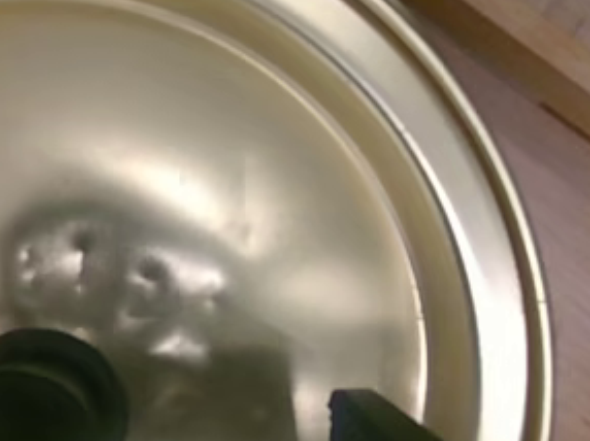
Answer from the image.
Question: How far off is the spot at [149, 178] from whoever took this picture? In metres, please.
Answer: The depth is 0.133 metres.

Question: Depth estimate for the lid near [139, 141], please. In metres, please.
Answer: Close to 0.132 metres.

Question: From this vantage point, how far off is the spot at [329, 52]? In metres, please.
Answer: Roughly 0.132 metres.

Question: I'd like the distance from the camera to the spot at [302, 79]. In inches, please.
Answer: The spot at [302, 79] sits about 5.3 inches away.

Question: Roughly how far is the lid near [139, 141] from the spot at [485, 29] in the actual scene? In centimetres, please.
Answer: Approximately 9.8 centimetres.

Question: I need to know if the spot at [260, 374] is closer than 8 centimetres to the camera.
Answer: nope

